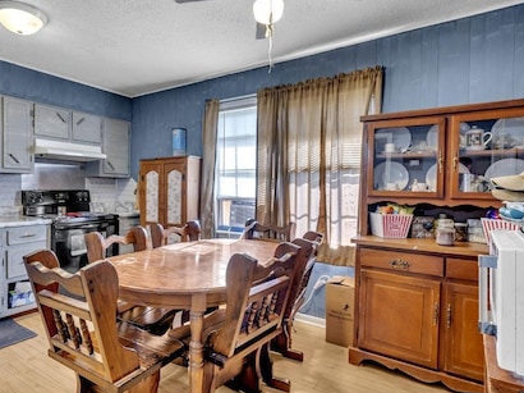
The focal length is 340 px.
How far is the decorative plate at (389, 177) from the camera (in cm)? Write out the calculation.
Endpoints: (374, 175), (409, 175)
Actual span ≈ 26.9 cm
Apparent span = 409 - 374 = 35 px
Distance from the camera = focal length · actual span / apparent span = 340 · 26.9 / 35 = 261.3 cm
